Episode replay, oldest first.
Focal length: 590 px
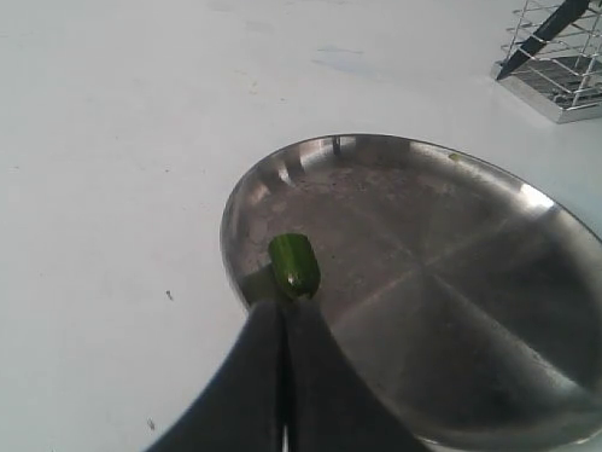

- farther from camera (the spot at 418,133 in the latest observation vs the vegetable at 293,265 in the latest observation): The spot at 418,133 in the latest observation.
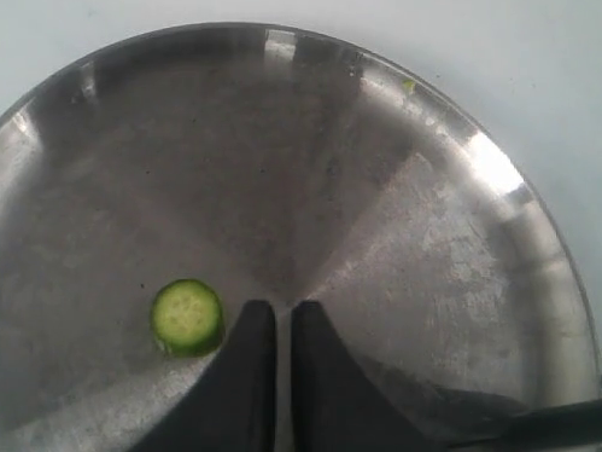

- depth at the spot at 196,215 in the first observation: 38.0 cm.
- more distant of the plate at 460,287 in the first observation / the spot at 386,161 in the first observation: The spot at 386,161 in the first observation.
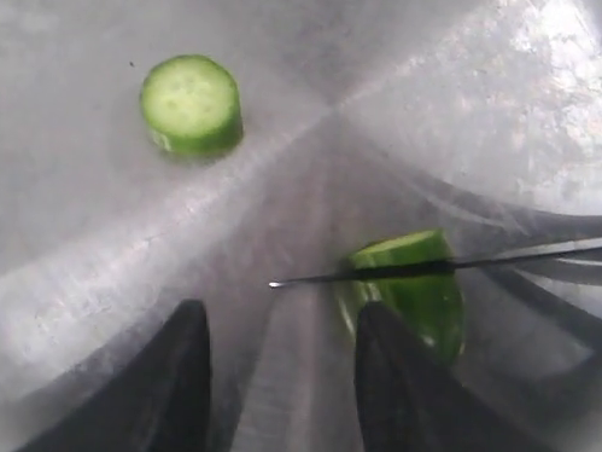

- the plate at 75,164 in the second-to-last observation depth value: 23.0 cm.
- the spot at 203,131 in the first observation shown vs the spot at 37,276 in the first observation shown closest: The spot at 37,276 in the first observation shown.
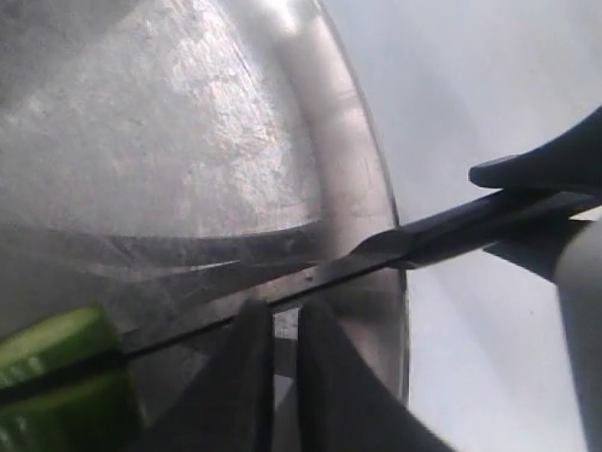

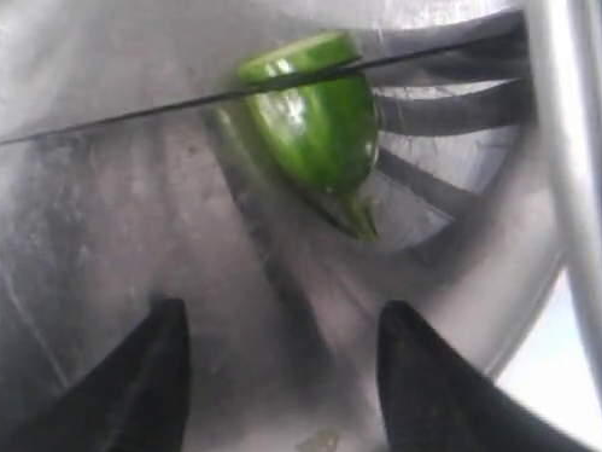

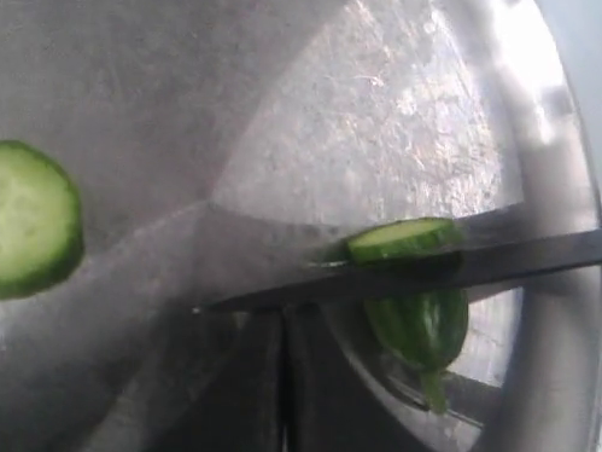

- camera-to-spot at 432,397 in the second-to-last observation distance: 11.0 cm.
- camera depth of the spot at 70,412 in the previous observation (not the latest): 8.1 cm.
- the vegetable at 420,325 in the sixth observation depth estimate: 13.9 cm.
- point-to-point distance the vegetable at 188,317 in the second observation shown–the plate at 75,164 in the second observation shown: 7.6 cm.
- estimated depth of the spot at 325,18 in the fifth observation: 14.2 cm.
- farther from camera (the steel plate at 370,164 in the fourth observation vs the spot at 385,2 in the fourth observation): The spot at 385,2 in the fourth observation.
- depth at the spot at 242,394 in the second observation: 8.3 cm.
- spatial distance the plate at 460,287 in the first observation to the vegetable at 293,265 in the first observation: 11.0 cm.
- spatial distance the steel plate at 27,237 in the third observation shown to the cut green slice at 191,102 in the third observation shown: 5.1 cm.
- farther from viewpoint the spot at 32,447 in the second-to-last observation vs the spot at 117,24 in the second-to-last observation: The spot at 117,24 in the second-to-last observation.
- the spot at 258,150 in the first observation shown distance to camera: 45.4 cm.
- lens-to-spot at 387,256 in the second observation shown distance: 26.2 cm.
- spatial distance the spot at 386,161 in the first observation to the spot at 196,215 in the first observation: 16.4 cm.
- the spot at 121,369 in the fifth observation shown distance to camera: 9.7 cm.
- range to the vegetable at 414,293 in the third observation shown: 14.4 cm.
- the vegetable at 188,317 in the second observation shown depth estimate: 21.6 cm.
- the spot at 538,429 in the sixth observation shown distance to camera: 17.5 cm.
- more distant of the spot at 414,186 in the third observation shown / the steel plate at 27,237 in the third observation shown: The spot at 414,186 in the third observation shown.
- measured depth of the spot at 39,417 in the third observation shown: 13.0 cm.
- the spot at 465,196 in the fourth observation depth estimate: 24.9 cm.
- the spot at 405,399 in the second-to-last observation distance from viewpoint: 11.9 cm.
